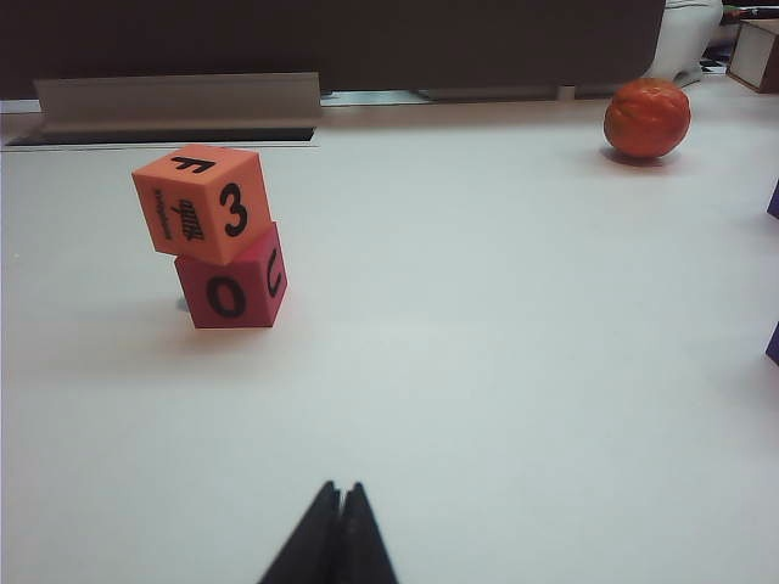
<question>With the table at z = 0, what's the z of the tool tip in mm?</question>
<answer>132</answer>
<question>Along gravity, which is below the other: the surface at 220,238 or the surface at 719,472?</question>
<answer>surface at 719,472</answer>
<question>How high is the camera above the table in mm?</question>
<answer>217</answer>
